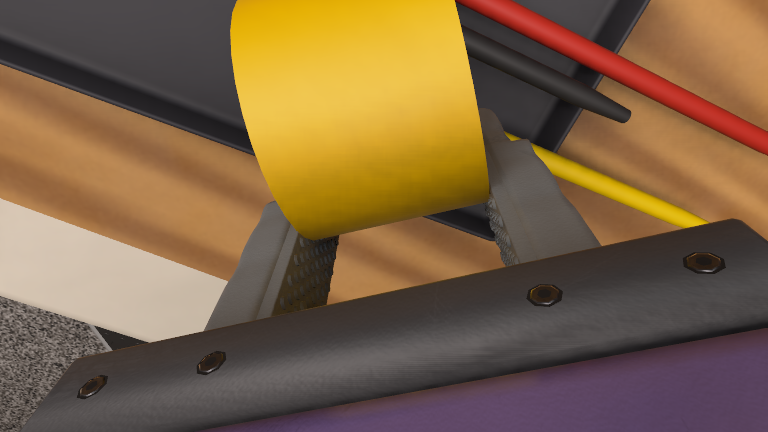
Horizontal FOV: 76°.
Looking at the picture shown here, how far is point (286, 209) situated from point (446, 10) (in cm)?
5.8

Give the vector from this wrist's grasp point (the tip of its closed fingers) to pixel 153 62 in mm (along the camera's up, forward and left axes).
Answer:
(63, 83, 132)

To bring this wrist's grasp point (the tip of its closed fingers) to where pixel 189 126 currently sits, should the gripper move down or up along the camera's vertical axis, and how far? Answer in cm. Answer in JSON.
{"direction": "up", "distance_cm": 2.7}

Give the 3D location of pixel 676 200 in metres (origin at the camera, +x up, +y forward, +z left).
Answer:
(0.011, 0.339, -0.203)

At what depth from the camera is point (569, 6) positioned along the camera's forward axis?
27.1cm

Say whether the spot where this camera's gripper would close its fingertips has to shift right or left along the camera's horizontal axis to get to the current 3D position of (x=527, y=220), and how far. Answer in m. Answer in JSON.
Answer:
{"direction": "right", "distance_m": 0.024}

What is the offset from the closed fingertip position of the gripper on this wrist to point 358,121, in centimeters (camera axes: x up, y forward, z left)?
(0.0, -7.8, 1.2)

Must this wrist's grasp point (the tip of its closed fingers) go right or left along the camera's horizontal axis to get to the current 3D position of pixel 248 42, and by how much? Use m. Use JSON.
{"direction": "left", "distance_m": 0.036}

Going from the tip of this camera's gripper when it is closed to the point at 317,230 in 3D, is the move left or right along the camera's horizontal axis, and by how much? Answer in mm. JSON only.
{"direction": "left", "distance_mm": 24}

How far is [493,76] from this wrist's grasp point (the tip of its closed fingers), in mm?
132

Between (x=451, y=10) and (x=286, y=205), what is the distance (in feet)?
0.188

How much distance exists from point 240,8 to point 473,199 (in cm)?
7.3

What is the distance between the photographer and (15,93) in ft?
0.892

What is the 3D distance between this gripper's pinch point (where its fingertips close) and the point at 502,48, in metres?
0.106

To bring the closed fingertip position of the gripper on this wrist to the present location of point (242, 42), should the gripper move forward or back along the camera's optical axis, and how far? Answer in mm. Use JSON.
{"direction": "back", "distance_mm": 75}

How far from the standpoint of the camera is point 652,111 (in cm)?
30.7

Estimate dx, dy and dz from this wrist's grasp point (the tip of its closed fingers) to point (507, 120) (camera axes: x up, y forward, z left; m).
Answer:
(0.038, 0.115, -0.069)

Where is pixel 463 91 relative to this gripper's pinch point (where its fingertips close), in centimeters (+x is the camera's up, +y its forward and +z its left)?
(0.5, -8.2, -1.0)

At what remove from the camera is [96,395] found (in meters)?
0.076

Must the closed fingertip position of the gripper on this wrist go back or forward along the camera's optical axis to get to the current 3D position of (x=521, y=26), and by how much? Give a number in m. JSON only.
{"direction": "forward", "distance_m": 0.059}
